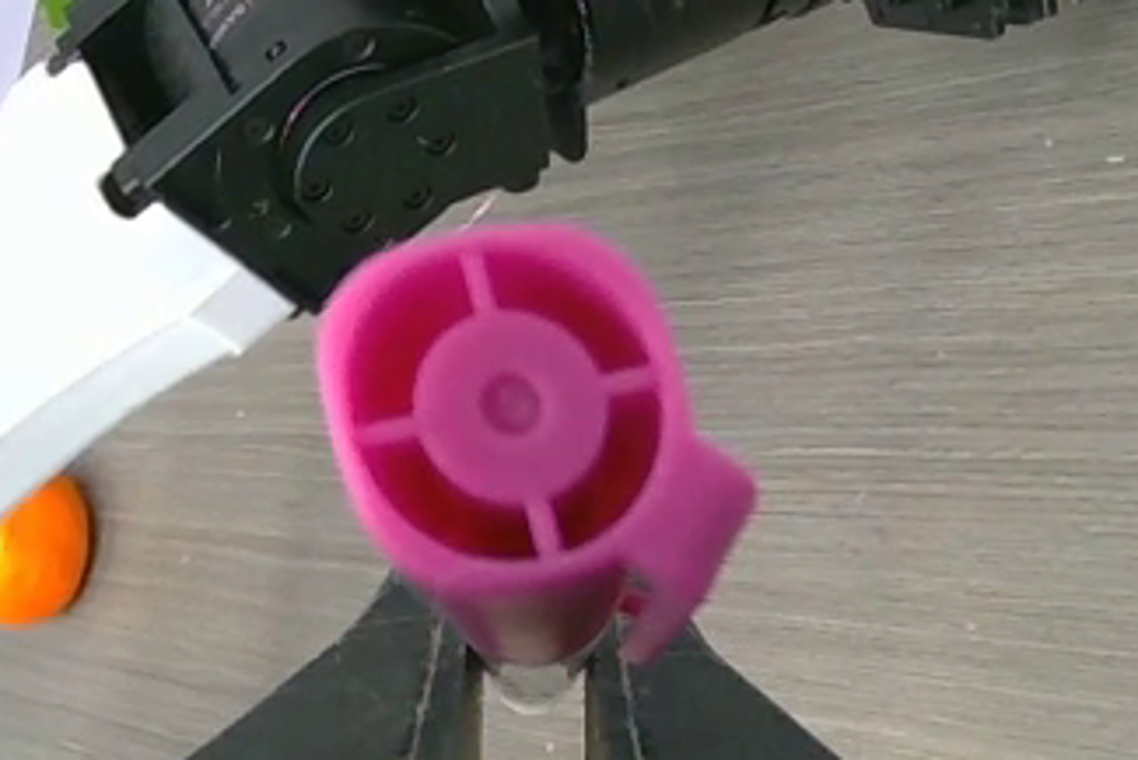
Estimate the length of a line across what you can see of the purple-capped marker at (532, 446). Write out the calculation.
Physical size ~ 1.9 cm
Endpoints: (370, 531), (681, 369)
Size in pixels = sqrt((681 - 370)**2 + (531 - 369)**2) = 351 px
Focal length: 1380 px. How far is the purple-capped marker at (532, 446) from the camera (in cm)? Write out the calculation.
Distance = focal length * physical size / size in pixels = 1380 * 1.9 / 351 = 7.5 cm
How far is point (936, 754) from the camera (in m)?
0.393
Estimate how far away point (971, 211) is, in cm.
42.0
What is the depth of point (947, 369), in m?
0.415
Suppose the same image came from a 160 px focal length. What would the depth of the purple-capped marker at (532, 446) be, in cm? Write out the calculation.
Distance = focal length * physical size / size in pixels = 160 * 1.9 / 351 = 0.9 cm
